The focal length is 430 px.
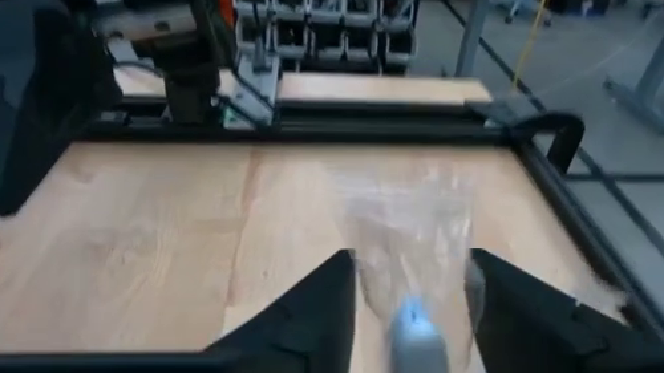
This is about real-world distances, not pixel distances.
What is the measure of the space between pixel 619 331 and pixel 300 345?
0.047 metres

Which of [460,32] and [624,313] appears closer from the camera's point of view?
[624,313]

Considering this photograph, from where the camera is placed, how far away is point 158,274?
33.2cm

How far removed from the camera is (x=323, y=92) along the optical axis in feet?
1.860

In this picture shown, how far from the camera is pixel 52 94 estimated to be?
0.179m

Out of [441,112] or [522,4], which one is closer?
[441,112]

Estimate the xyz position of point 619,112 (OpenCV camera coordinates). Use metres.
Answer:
(1.718, -0.446, 2.405)

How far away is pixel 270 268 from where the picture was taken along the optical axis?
1.115 ft

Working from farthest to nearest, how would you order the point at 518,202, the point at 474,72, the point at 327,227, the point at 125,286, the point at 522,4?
1. the point at 522,4
2. the point at 474,72
3. the point at 518,202
4. the point at 327,227
5. the point at 125,286

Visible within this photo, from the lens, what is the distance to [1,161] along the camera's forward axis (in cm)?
15.4

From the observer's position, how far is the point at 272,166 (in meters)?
0.446

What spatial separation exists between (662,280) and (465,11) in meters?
2.969

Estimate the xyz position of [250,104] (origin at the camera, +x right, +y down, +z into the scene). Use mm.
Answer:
(-91, -94, 497)

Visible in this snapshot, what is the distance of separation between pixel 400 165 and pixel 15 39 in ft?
1.141

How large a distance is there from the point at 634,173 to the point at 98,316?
2.275m

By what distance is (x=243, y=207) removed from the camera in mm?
395

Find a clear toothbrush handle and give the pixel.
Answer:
[409, 270]

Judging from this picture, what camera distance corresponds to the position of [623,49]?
324.9 cm
